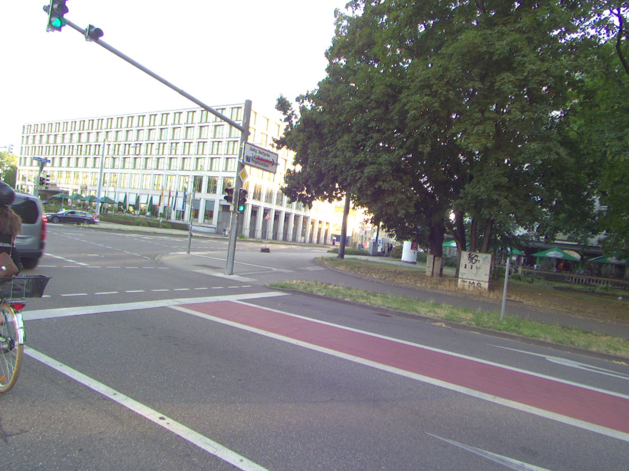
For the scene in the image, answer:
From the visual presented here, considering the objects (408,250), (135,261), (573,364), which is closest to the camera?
(573,364)

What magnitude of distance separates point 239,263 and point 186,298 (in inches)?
405

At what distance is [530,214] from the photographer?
43.8ft

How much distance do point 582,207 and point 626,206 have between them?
2.41 m

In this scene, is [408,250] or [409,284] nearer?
[409,284]

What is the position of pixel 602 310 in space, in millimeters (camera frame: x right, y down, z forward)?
(10322, 2598, 14333)

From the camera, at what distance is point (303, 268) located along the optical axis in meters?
19.7

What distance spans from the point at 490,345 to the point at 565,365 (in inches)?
52.4

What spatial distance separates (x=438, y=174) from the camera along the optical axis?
14.6 meters

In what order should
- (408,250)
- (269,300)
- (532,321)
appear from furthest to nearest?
1. (408,250)
2. (532,321)
3. (269,300)

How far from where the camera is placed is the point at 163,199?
7730 cm

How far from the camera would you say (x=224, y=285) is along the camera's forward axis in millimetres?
11770

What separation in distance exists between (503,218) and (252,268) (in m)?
10.2

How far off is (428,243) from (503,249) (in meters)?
16.4

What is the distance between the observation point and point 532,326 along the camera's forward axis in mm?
9974

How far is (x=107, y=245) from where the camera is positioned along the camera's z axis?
19.6 metres

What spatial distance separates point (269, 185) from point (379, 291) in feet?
209

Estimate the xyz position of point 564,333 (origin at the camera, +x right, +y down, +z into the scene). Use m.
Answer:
(6.41, 2.43, 10.20)

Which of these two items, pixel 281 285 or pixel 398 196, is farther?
pixel 398 196

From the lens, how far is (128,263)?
14.2 m

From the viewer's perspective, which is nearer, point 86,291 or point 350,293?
point 86,291

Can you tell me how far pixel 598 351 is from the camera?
8.45 meters

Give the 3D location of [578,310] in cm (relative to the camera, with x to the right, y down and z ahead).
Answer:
(918, 254, 1387)
